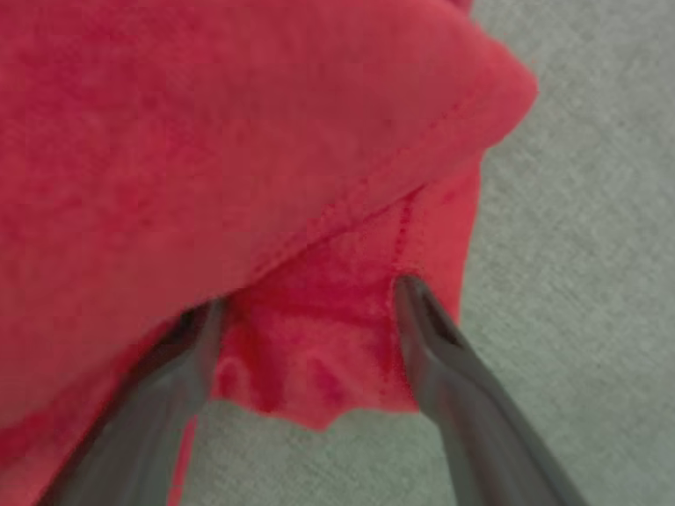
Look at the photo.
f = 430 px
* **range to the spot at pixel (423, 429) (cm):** 11
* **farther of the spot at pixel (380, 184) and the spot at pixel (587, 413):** spot at pixel (587, 413)
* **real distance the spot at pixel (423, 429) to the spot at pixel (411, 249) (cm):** 5
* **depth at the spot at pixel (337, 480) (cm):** 11
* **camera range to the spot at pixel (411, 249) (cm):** 10
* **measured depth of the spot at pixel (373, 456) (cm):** 11
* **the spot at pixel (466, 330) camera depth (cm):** 11
